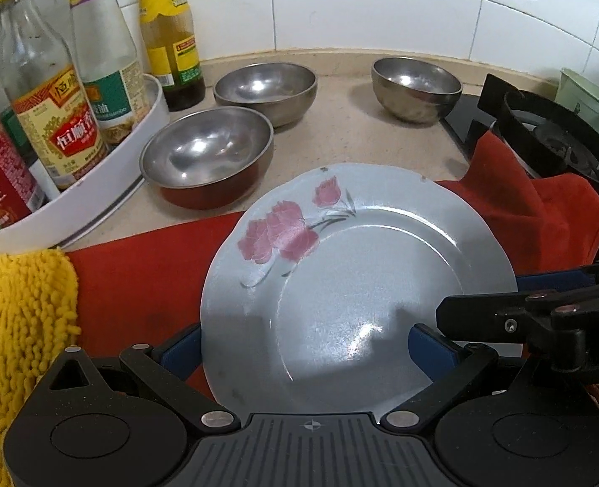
Tell me how far into the scene point <344, 8> sits, measured from the camera. (in mm) A rough figure will do. Spell it out.
Three hundred fifty-three millimetres

Tell me how far into the scene point <208, 125> sits, measured from the camera. (in mm) A rough figure will do. Spell it out.
Two hundred seventy-five millimetres

Tell me how far into the scene point <377, 268> sits, measured from the camera. (in mm) A rough figure will do. Spell it out.
One hundred fifty millimetres

Tell me how far into the scene point <354, 39> sits, measured from the camera. (in mm) A rough figure will do. Spell it out.
Three hundred ninety-five millimetres

Tell me how far into the scene point <112, 240> sits, measured from the camera. (in mm) A rough figure will do. Spell it out.
Two hundred forty-eight millimetres

